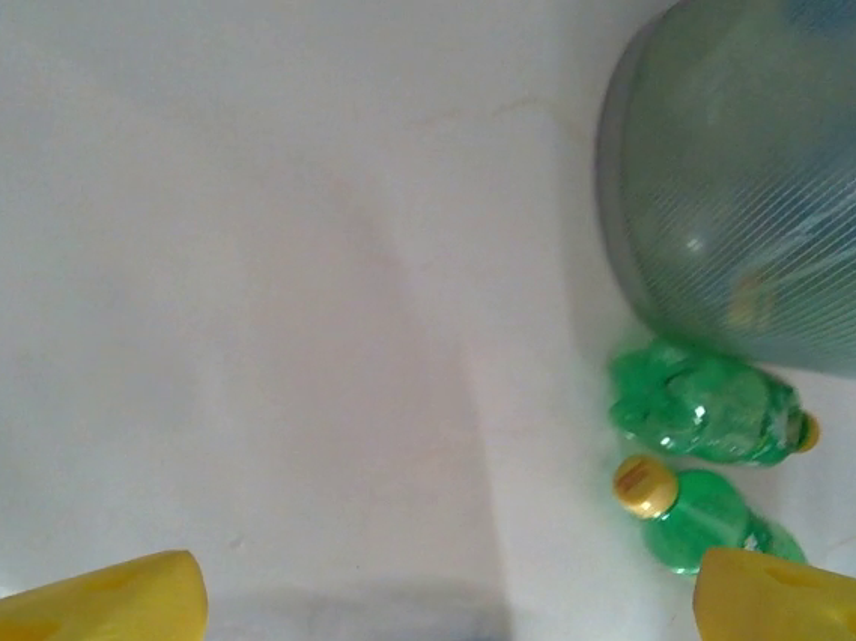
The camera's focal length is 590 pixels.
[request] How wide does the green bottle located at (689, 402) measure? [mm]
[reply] 56
